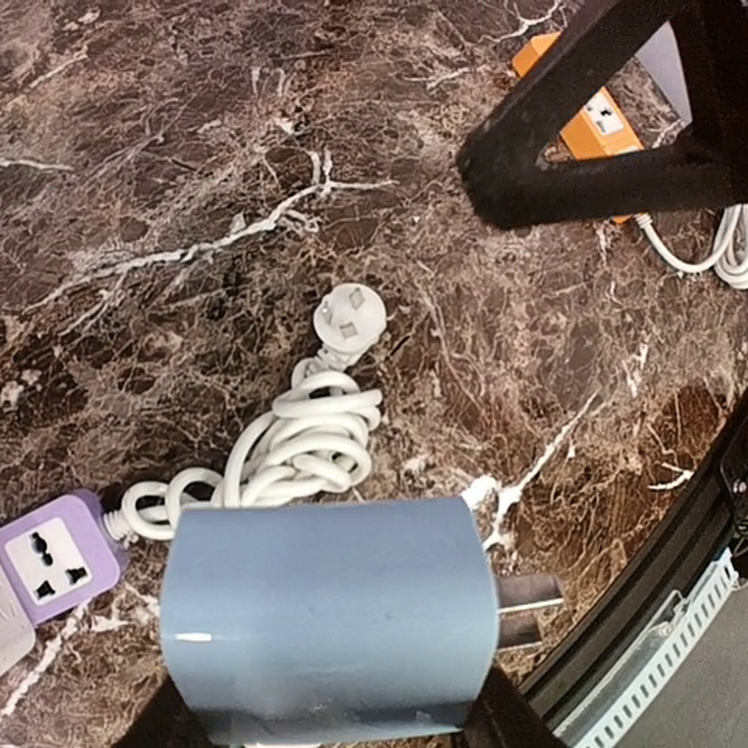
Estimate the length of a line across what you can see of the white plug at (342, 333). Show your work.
Physical span ~ 3.1 cm
Edge pixels: (313, 324), (374, 343)
Span in the image = sqrt((374 - 313)**2 + (343 - 324)**2) = 64 px
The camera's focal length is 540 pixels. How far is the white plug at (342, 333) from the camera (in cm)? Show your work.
Depth = focal length * physical span / span in the image = 540 * 3.1 / 64 = 26.2 cm
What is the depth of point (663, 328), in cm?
36.3
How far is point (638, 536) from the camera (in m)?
0.333
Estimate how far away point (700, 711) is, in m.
0.332
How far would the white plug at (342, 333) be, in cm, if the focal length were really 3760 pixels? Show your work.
Depth = focal length * physical span / span in the image = 3760 * 3.1 / 64 = 182.1 cm
